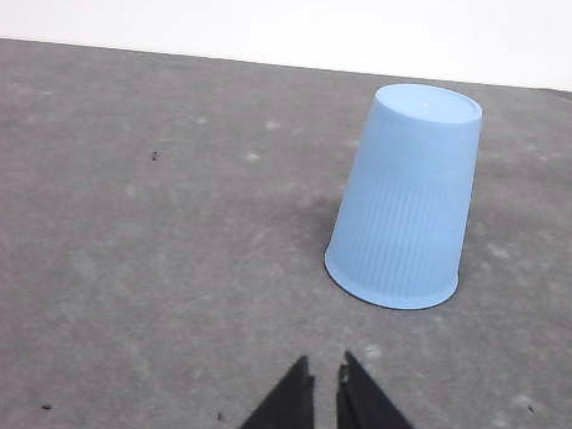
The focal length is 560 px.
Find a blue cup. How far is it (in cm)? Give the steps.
Location: (393, 252)
Edges: (385, 305), (419, 84)
Apparent size = √((419 − 385)² + (305 − 84)²) = 224 px
True size ≈ 12.7 cm
Distance = focal length × true size ÷ apparent size = 560 × 12.7 ÷ 224 = 31.8 cm
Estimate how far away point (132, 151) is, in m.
0.453
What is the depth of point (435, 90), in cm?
31.6
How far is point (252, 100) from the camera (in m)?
0.585
